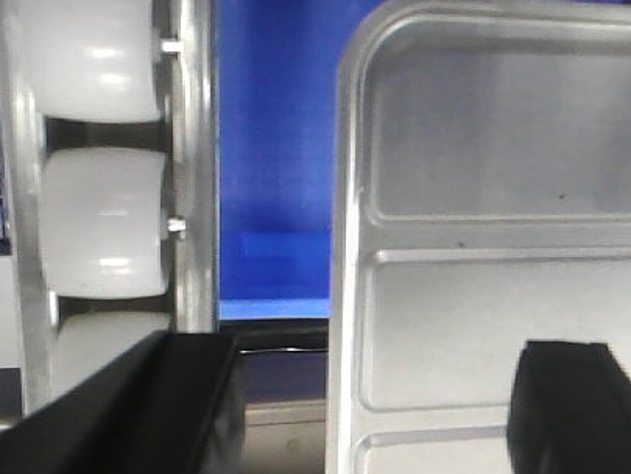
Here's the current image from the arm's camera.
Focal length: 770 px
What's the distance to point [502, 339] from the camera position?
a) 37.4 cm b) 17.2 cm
b
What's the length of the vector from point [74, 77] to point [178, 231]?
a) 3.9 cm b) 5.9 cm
a
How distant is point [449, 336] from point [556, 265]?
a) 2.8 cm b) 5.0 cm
a
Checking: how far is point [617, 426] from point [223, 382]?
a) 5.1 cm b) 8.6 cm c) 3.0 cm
a
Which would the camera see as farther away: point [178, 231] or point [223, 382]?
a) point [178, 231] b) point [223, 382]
a
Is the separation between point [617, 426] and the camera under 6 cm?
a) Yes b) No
b
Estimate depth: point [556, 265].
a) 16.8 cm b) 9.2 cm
a
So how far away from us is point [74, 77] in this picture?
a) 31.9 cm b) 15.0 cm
b
